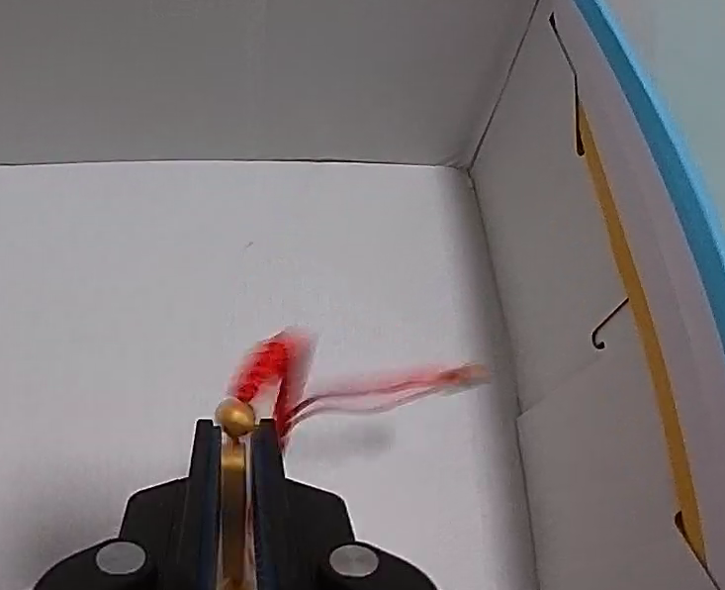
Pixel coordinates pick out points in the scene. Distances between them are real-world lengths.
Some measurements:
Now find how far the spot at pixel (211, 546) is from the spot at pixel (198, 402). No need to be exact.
5 inches
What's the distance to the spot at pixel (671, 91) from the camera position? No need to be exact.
14 inches
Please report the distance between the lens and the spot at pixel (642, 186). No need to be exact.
6 inches
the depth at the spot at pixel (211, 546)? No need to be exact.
3 inches
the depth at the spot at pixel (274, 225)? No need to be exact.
9 inches
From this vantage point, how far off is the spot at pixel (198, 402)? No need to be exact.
8 inches
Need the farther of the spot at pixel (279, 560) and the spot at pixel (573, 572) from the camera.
the spot at pixel (573, 572)
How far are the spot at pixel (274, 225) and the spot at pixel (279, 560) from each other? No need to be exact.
7 inches
